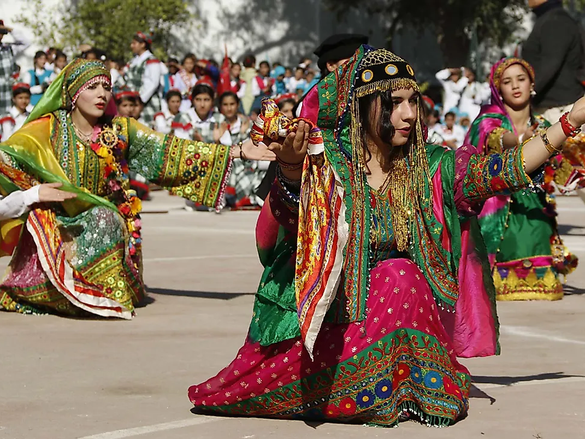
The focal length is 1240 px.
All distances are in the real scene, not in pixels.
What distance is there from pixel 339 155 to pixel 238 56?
86.4ft

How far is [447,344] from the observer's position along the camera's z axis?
4.64 metres

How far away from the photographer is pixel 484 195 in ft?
15.2

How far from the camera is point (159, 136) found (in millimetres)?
7674

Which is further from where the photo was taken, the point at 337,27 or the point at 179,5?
the point at 337,27

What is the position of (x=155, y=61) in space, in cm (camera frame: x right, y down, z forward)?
(-196, -227, 1782)

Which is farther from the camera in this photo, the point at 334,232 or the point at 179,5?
the point at 179,5

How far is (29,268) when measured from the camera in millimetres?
7471

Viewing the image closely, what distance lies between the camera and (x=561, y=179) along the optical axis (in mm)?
8464

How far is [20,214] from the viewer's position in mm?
7276

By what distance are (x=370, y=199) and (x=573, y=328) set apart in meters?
2.62

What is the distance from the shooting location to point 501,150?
7.68 m

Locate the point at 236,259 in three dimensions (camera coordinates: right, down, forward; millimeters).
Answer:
(-446, 319, 9974)

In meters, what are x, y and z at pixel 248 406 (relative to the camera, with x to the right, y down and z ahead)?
(-0.16, 0.71, 4.69)

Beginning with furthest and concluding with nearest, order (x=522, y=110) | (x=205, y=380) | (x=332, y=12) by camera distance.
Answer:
(x=332, y=12)
(x=522, y=110)
(x=205, y=380)

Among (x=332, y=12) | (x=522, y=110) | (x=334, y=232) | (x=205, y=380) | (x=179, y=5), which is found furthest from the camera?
(x=332, y=12)

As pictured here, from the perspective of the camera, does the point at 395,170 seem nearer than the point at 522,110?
Yes

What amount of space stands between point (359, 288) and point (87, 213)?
3268 mm

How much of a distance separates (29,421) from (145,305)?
307 centimetres

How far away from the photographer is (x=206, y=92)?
15.5 metres

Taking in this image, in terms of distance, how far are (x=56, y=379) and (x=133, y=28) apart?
20549 mm

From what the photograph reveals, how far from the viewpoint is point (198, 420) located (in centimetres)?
467

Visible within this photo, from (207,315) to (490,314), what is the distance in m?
2.77
